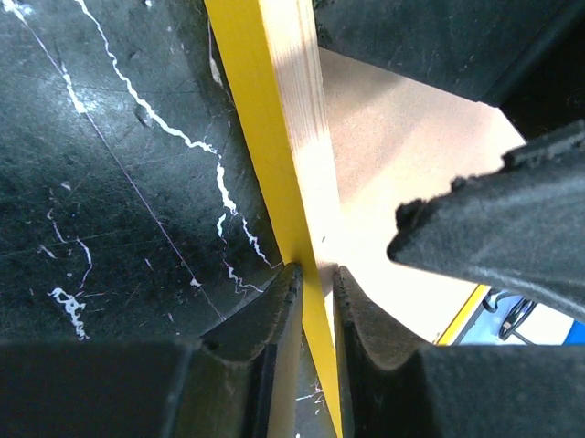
| range the spot at column 444, row 18 to the spot at column 102, row 241 (cm) | 11 |
| range the spot at column 29, row 78 to the spot at column 45, row 214 (cm) | 3 |
| range the spot at column 262, row 332 to the spot at column 195, row 263 (cm) | 5 |
| estimated depth of the spot at column 29, row 78 (cm) | 8 |
